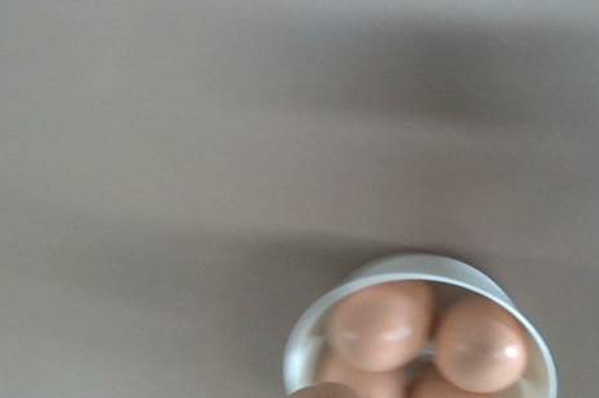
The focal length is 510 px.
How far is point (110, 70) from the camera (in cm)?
23.1
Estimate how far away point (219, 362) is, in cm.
29.9
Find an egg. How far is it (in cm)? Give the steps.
Location: (378, 327)
Opposite edges: (326, 325), (430, 325)
Size in the image = 430 - 326 = 104 px
Physical size ≈ 4.6 cm
Depth = focal length × physical size / size in the image = 510 × 4.6 / 104 = 22.6 cm
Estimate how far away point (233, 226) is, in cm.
25.7
